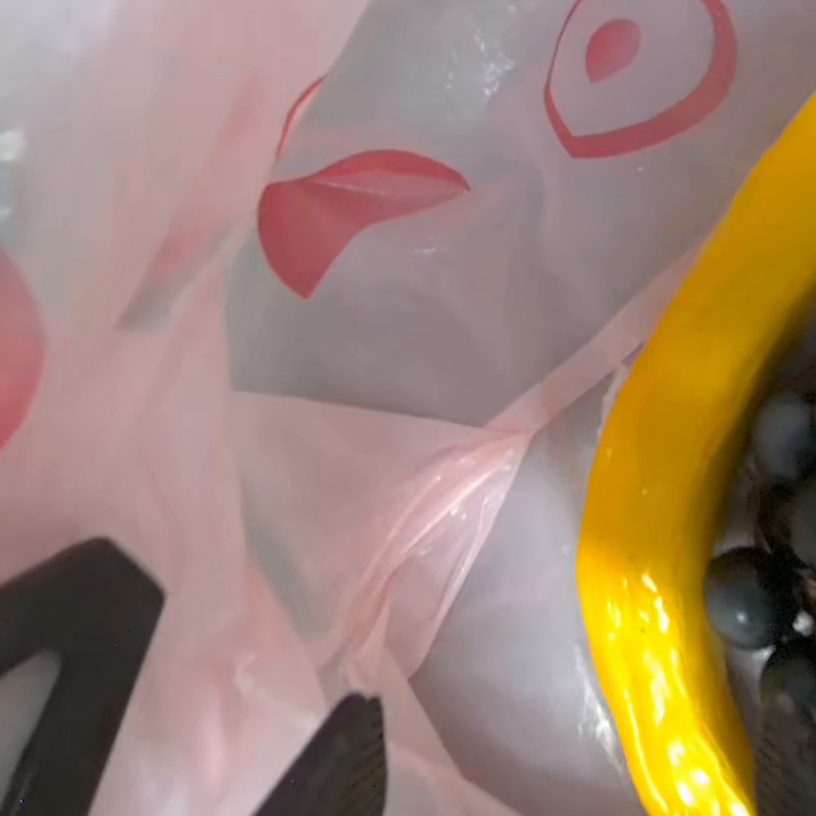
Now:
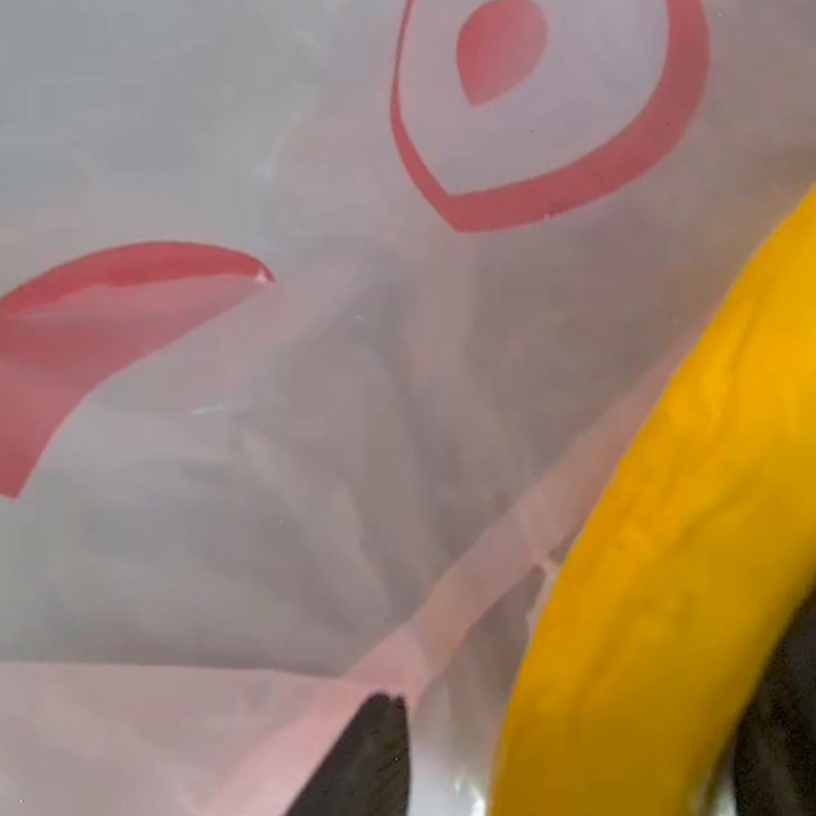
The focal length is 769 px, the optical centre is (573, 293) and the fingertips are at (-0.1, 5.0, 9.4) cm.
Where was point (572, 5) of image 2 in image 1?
[657, 26]
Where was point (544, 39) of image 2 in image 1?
[638, 45]
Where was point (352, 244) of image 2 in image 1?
[515, 166]
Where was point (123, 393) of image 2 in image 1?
[378, 235]
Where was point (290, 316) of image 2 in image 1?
[477, 208]
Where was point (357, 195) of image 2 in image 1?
[521, 135]
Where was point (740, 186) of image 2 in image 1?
[746, 139]
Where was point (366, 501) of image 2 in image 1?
[509, 320]
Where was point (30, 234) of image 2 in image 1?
[346, 136]
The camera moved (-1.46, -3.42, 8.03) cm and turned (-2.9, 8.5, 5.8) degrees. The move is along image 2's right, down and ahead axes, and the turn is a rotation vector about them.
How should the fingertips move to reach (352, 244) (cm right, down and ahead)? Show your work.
Match in image 1: (515, 166)
Lens distortion: small
Without the rotation = (515, 166) rotated by (2.9, -8.5, -5.8) degrees = (382, 135)
Disparity in y = 135 - 244 = -109 px
Pixels from centre = 135 - 293 = -158 px
Depth = (focal length · move down - pixels from centre · move ahead) / disparity = (769 · (-3.42) - (-158) · 8.03) / (-109) = (-2629.98 - (-1268.74)) / (-109) = -1361.24 / (-109) = 12.5 cm
Right of the camera = (x - centre x) · depth / focal length = (352 - 573) · 12.5 / 769 = -3.6 cm
Down from the camera = (y - centre y) · depth / focal length = (244 - 293) · 12.5 / 769 = -0.8 cm
From the fingertips = (right, down, depth) - fingertips = (-3.6, -0.8, 12.5) - (-0.1, 5.0, 9.4) = (-3.5, -5.8, 3.1) cm
Between the fingers? no
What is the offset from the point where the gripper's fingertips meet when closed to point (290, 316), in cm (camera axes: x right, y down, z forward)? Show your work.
Match in image 1: (477, 208)
Lens distortion: small
Without the rotation = (477, 208) rotated by (2.9, -8.5, -5.8) degrees = (347, 182)
Disparity in y = 182 - 316 = -134 px
Pixels from centre = 182 - 293 = -111 px
Depth = (focal length · move down - pixels from centre · move ahead) / disparity = (769 · (-3.42) - (-111) · 8.03) / (-134) = (-2629.98 - (-891.33)) / (-134) = -1738.65 / (-134) = 13.0 cm
Right of the camera = (x - centre x) · depth / focal length = (290 - 573) · 13.0 / 769 = -4.8 cm
Down from the camera = (y - centre y) · depth / focal length = (316 - 293) · 13.0 / 769 = 0.4 cm
From the fingertips = (right, down, depth) - fingertips = (-4.8, 0.4, 13.0) - (-0.1, 5.0, 9.4) = (-4.7, -4.6, 3.6) cm
Between the fingers? no
